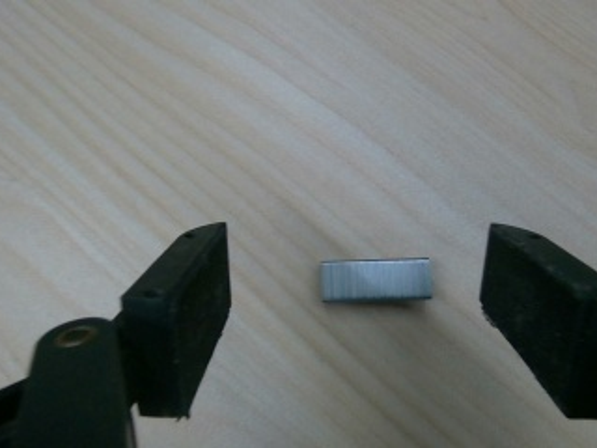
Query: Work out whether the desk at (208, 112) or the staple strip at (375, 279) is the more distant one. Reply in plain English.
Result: The desk, by depth.
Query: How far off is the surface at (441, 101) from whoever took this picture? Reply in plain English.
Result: 0.139 meters.
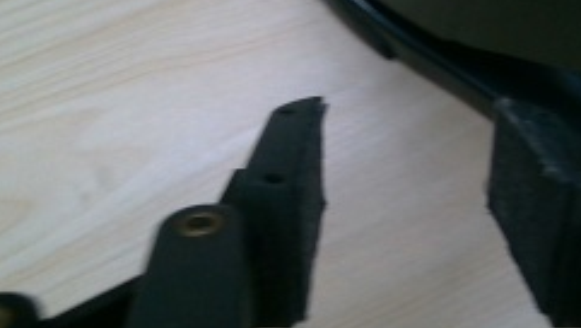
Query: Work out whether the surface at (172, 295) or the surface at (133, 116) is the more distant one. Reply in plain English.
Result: The surface at (133, 116), by depth.
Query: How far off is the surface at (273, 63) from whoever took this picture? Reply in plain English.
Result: 0.181 meters.
